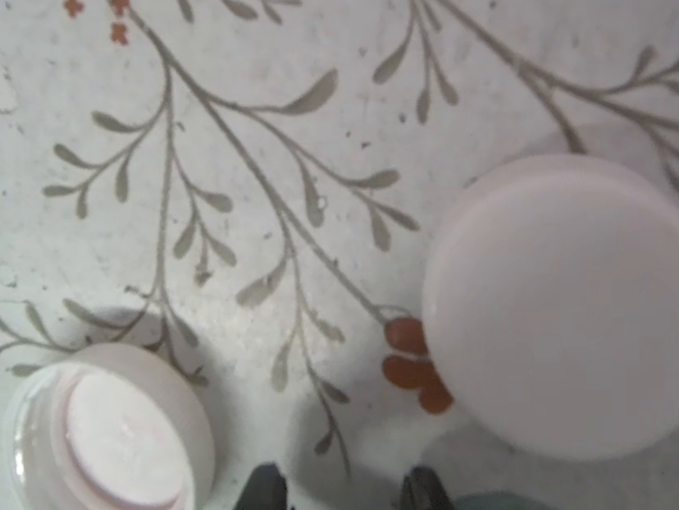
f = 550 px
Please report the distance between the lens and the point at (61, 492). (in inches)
About 4.8 inches from the camera.
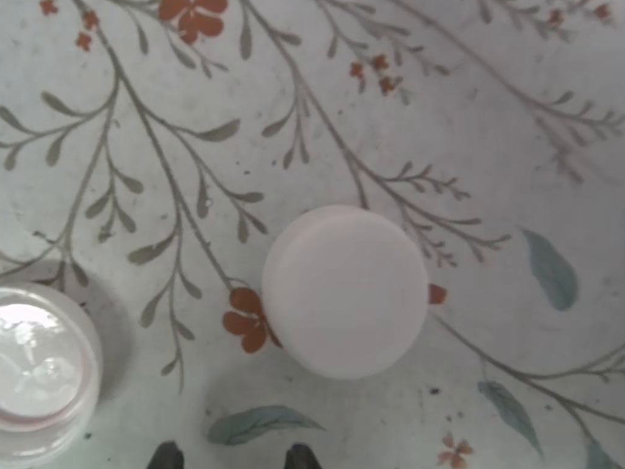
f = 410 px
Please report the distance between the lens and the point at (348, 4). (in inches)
About 4.1 inches from the camera.
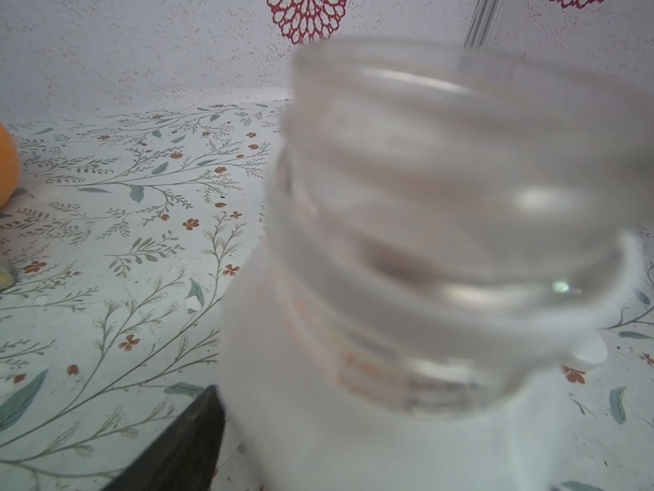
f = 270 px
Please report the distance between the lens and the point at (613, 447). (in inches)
About 6.5 inches from the camera.
